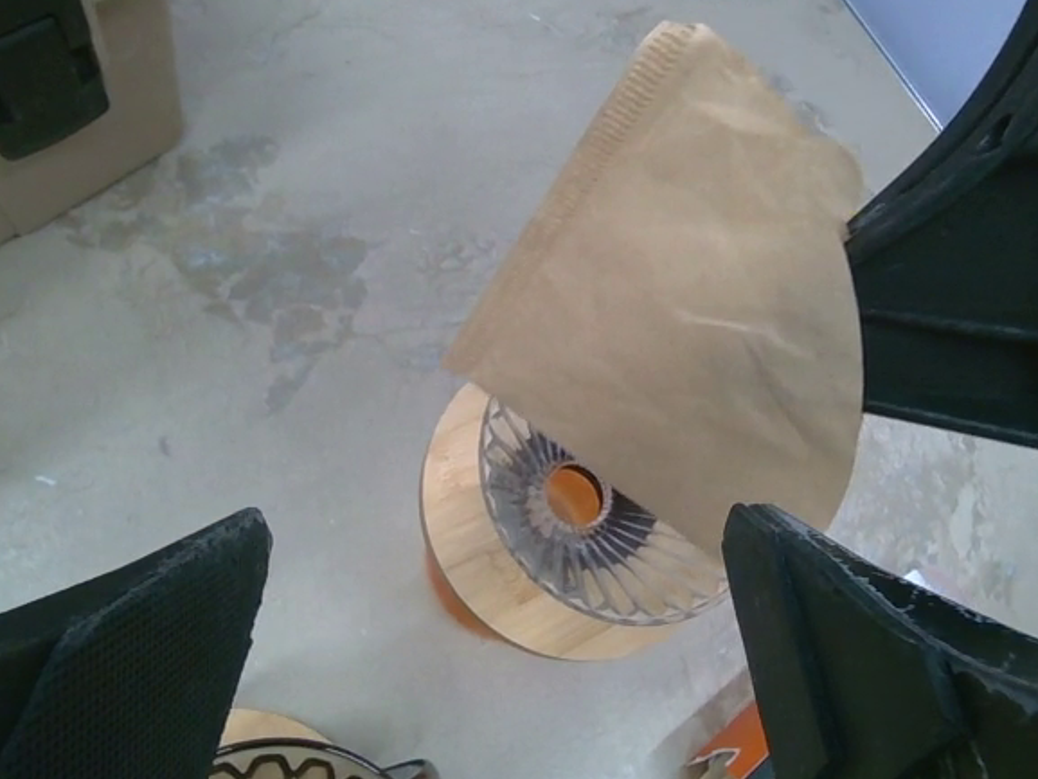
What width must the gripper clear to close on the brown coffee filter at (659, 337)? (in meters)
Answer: 0.085 m.
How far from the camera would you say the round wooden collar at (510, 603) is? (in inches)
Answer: 10.5 in.
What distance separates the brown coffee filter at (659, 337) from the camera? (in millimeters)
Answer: 183 mm.
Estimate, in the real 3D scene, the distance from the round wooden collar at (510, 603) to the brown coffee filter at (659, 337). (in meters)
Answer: 0.127 m.
